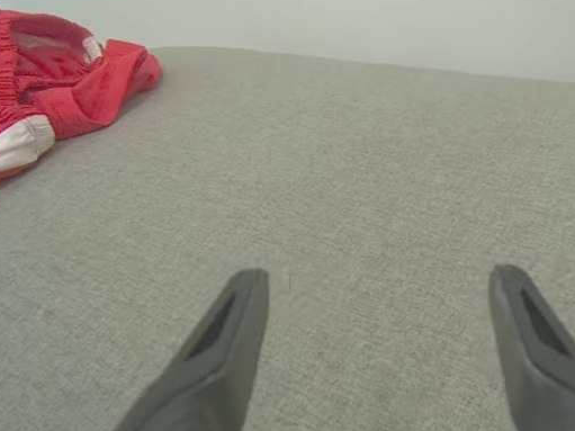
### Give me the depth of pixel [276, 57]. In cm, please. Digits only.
48.9

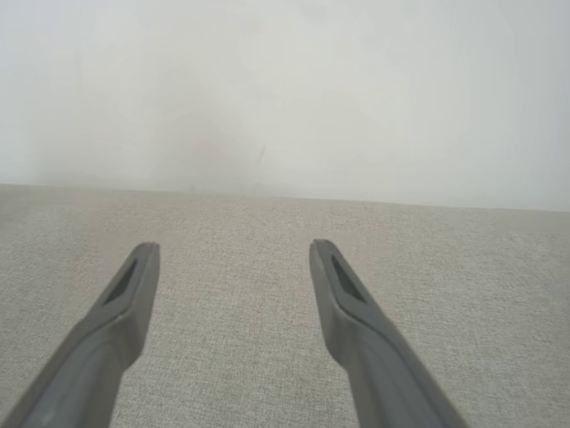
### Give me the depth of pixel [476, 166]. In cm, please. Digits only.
55.0

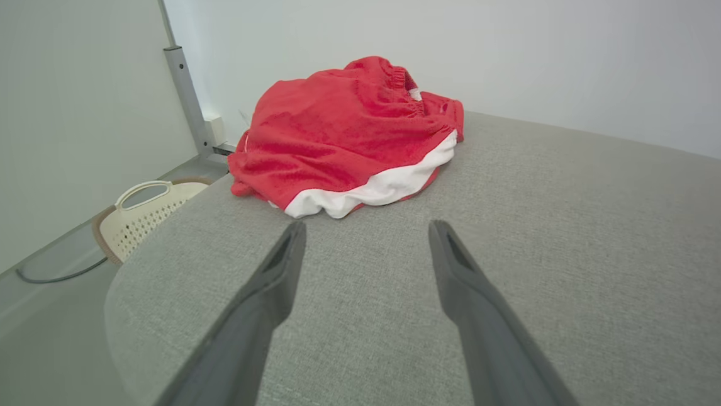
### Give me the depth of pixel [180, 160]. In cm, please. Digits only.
93.0

